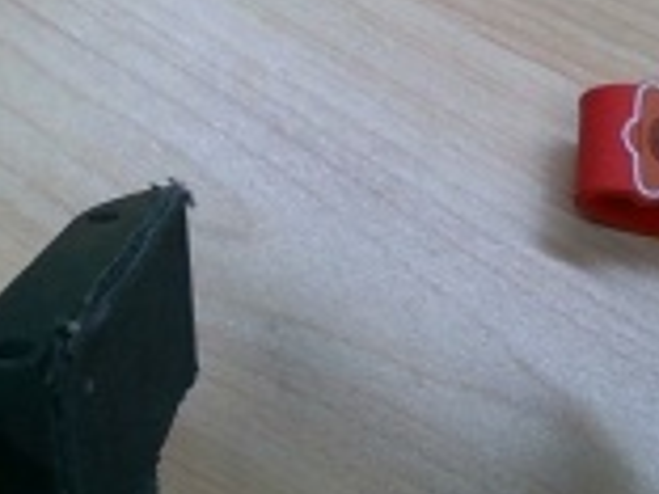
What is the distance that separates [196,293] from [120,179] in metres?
0.020

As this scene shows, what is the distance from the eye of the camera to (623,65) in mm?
143

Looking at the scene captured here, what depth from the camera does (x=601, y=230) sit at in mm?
131

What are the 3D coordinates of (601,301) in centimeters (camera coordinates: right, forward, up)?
(3.8, 12.7, -0.8)

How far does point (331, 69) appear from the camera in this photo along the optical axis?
0.454 feet

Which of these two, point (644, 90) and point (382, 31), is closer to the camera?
point (644, 90)

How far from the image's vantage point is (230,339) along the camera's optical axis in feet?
0.397

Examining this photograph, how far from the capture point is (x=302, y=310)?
4.84 inches

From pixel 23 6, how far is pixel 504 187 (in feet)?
0.249

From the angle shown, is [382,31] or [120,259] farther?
[382,31]

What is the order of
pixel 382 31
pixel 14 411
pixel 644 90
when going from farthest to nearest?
pixel 382 31
pixel 644 90
pixel 14 411

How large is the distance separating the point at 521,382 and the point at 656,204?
3.0 centimetres

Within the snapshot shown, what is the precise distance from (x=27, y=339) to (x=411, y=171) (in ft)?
0.244

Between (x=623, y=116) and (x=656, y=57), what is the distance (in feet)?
0.100

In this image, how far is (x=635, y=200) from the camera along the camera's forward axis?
119 mm

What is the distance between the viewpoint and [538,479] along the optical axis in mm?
116

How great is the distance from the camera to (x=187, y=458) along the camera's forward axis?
0.115 metres

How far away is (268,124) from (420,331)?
37 mm

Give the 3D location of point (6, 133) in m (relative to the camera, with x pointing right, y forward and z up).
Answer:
(-0.044, 0.130, 0.016)

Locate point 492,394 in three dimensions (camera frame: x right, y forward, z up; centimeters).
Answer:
(2.2, 12.0, -1.9)

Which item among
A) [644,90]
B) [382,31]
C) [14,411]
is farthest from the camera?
[382,31]

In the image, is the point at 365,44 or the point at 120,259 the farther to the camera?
the point at 365,44

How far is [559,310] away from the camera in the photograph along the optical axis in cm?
12.6
